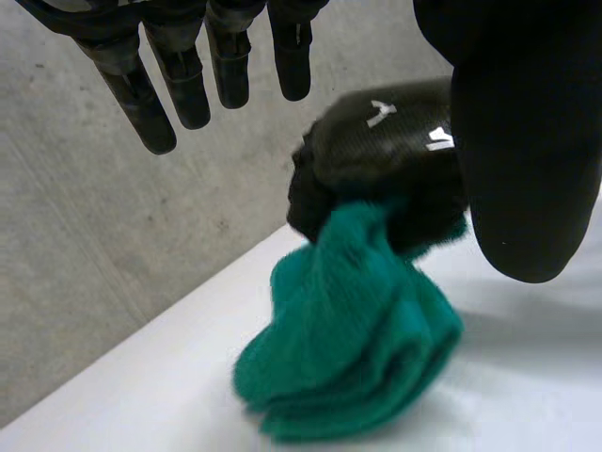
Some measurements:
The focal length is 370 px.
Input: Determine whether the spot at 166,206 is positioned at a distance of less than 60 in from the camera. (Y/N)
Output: Y
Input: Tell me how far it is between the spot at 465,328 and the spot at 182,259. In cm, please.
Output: 51.4 cm
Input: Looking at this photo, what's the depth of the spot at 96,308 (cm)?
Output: 58.7 cm
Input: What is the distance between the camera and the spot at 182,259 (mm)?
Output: 674 mm
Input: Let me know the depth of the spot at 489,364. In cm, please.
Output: 26.1 cm
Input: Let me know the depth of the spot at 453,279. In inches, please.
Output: 14.5 in
